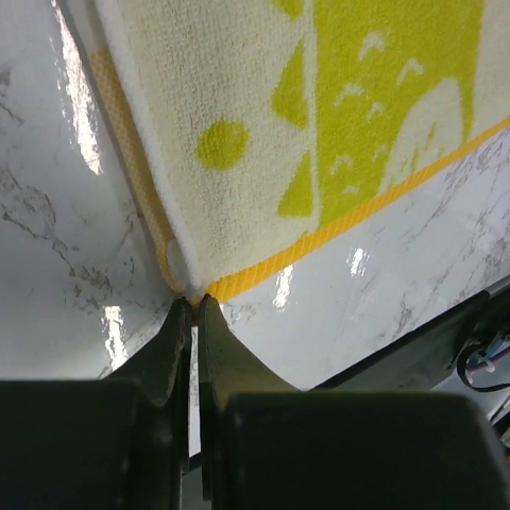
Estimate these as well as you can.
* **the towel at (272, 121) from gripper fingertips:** 68mm
